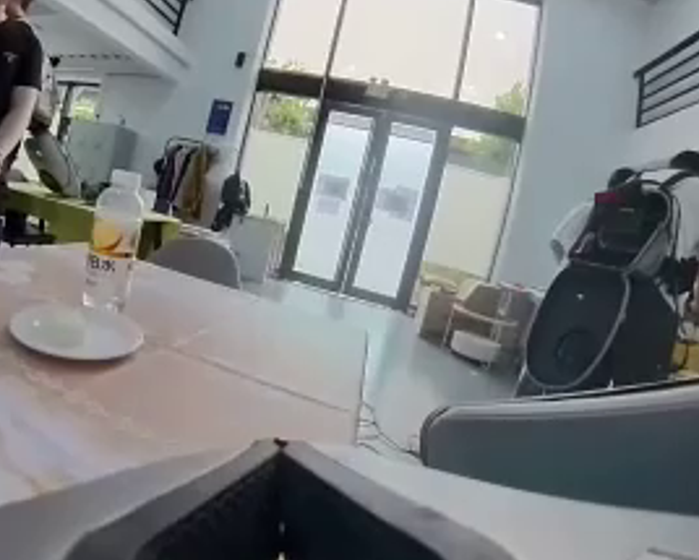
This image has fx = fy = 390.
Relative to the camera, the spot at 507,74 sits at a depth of 4.27 meters.
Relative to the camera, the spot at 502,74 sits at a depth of 4.27 meters.
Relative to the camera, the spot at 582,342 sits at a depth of 1.52 meters.
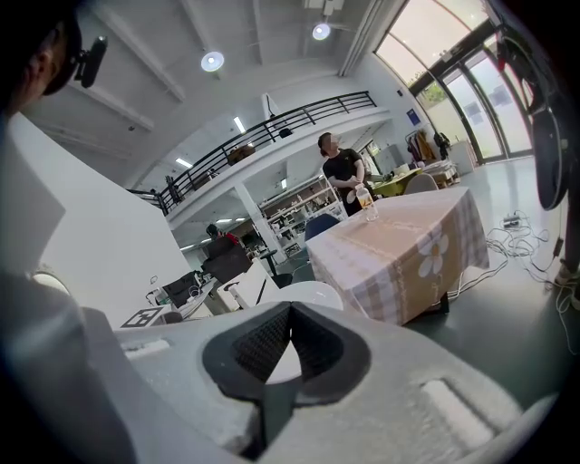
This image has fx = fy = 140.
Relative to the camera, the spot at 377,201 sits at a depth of 0.92 meters.
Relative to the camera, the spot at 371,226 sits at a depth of 0.58 meters.
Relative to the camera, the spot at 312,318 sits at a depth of 0.08 meters.
